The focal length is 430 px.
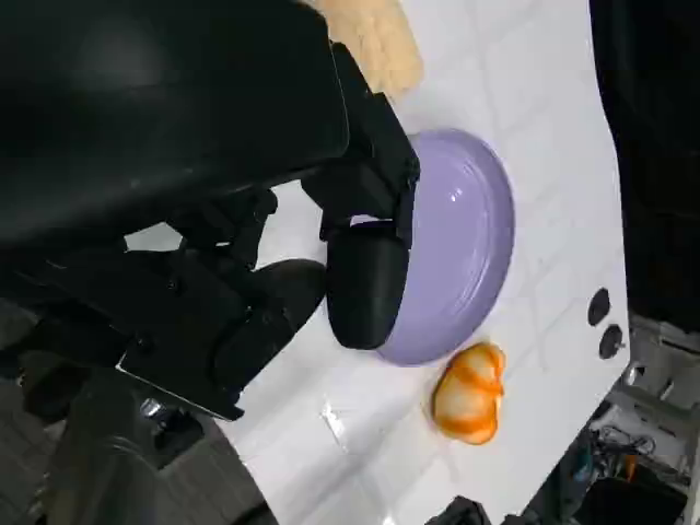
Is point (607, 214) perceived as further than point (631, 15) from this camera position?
No

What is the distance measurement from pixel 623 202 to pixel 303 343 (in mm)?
758

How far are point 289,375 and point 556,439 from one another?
484 millimetres

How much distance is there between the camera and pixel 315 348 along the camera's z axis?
1.087 ft

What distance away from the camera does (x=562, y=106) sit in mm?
448

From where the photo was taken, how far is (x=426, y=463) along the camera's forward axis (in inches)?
17.67

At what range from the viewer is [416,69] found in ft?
0.87

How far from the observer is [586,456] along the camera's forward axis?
3.954 feet

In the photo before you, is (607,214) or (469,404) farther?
(607,214)

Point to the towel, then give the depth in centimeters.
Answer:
(376, 44), 24.3 centimeters

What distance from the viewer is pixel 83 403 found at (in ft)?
1.72

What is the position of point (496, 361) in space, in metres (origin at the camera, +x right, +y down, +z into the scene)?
(0.140, 0.097, 0.429)

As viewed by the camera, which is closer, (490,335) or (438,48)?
(438,48)

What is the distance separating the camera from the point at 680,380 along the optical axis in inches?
100.03

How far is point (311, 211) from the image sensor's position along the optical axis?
0.992 ft

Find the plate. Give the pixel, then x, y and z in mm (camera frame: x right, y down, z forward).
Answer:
(459,251), at (94, -12, 392)

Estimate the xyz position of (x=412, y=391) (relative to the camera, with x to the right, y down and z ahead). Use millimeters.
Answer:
(54, 121, 411)

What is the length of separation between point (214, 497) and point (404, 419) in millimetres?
887

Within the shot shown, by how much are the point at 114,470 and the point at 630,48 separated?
0.89m
